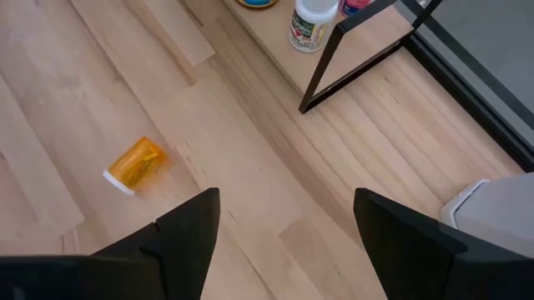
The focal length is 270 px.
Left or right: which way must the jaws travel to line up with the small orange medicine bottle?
Left.

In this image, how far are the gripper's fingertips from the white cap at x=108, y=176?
28.4 cm.

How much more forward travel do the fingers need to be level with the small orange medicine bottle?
21.6 cm.

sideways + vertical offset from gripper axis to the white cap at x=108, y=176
Left by 19.4 cm, then down by 8.2 cm.

